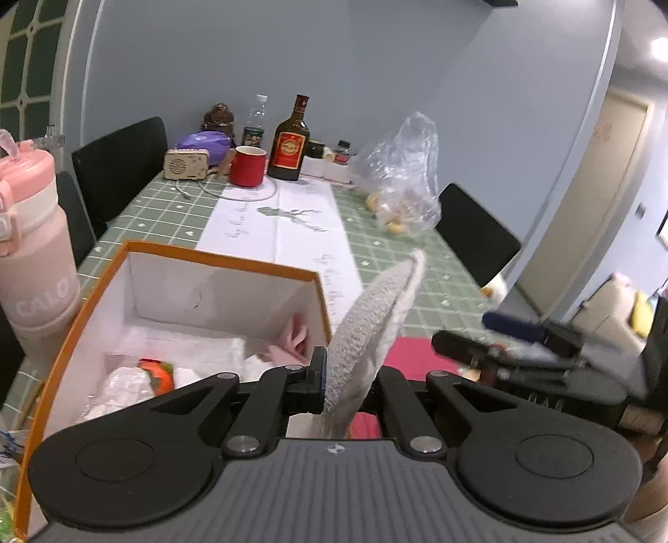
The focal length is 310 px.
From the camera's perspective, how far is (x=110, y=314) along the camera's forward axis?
0.24m

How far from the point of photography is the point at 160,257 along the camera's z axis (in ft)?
0.95

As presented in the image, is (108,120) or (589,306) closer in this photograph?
(108,120)

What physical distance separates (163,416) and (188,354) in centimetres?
29.2

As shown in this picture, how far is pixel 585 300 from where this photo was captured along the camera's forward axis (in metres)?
2.03

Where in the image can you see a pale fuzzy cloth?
(375, 317)

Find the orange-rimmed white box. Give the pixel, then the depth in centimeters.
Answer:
(217,260), 30.7 centimeters

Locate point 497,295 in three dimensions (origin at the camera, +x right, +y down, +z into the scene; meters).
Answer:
(0.634, 0.064, 1.109)

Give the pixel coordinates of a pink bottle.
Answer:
[29, 259]

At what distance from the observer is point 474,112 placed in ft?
3.21

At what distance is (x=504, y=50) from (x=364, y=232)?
0.96 metres

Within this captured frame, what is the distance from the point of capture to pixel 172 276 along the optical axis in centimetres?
30.5

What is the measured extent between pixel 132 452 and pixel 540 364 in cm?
18.8

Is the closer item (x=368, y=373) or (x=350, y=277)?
(x=368, y=373)

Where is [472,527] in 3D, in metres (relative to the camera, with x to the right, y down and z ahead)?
(0.022, 0.040, 0.035)

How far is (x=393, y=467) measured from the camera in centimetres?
5.3

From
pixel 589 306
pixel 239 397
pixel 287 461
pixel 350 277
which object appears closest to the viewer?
pixel 287 461

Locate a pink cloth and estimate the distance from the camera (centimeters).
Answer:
[292,338], 34.8 centimeters

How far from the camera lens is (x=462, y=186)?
1.17 metres

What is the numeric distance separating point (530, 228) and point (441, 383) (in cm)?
164.4

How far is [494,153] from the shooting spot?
1093 millimetres
